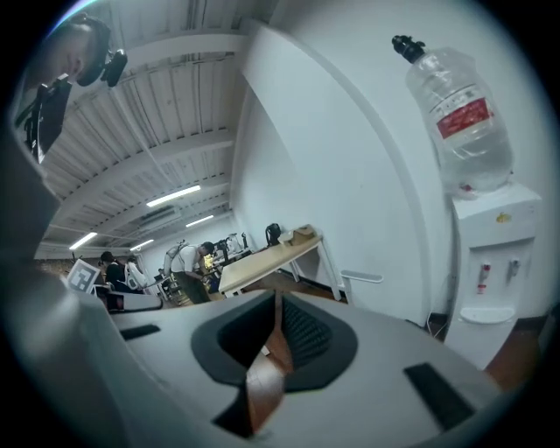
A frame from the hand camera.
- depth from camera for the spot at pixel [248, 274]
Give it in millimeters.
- The camera is 967 millimeters from the spot at pixel [248, 274].
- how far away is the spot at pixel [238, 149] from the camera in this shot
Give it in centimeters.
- I'd say 226.7 centimeters.
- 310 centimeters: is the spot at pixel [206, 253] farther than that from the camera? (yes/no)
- No.
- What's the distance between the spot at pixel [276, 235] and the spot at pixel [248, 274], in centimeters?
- 98.8 centimeters or so.
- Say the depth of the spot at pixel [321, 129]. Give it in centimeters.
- 56.8 centimeters.
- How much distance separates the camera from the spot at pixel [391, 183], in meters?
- It's 0.402 meters away.
